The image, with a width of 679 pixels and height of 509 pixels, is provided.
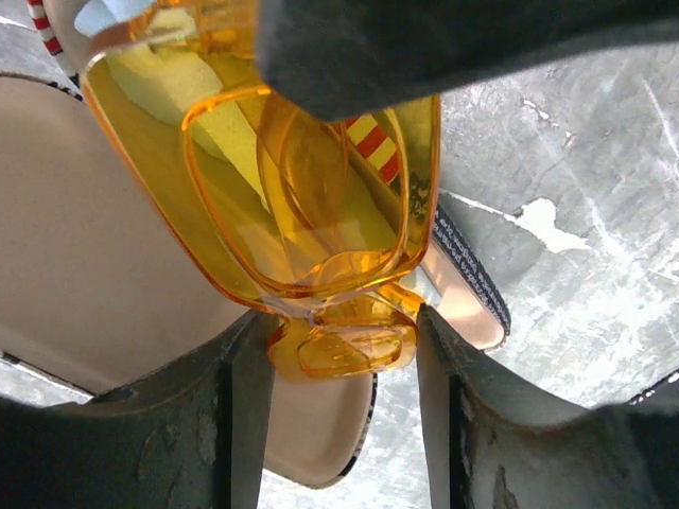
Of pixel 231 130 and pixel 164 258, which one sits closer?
pixel 231 130

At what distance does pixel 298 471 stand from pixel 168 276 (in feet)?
0.249

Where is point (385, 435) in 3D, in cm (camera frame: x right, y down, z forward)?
(2.7, 10.6, 26.7)

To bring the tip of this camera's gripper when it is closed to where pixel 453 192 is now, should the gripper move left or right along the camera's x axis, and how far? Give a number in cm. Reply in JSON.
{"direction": "right", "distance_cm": 3.5}

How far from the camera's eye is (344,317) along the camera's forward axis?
0.117 m

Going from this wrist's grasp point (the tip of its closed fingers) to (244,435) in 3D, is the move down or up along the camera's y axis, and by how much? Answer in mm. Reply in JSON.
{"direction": "down", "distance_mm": 20}

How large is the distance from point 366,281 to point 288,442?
0.242 ft

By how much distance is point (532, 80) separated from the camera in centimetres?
12.5

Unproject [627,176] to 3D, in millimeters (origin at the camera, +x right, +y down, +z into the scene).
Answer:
(95, -26, 145)

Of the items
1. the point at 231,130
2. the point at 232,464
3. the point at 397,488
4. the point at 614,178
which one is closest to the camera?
the point at 231,130

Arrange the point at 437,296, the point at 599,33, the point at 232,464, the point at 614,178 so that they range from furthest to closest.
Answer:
the point at 437,296 > the point at 614,178 > the point at 232,464 > the point at 599,33

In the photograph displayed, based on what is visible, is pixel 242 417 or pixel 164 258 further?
pixel 164 258

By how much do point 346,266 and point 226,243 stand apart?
0.083 ft

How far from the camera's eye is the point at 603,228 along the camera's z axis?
0.160 metres

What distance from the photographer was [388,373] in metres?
0.223

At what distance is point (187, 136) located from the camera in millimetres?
66

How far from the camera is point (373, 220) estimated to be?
89 millimetres

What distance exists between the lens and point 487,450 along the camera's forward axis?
0.191 ft

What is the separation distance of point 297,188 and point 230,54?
2.7 centimetres

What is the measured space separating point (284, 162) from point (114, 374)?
0.232ft

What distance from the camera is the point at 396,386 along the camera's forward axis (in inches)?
9.11

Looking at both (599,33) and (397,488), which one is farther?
(397,488)

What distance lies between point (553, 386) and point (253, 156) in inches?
8.56

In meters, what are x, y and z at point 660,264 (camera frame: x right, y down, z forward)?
(0.126, 0.004, 0.171)

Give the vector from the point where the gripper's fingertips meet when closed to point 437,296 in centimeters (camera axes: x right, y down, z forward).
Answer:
(3.4, -0.3, 2.2)

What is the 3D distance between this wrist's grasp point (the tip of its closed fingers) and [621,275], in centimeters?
11.3

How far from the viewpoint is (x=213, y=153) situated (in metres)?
0.070
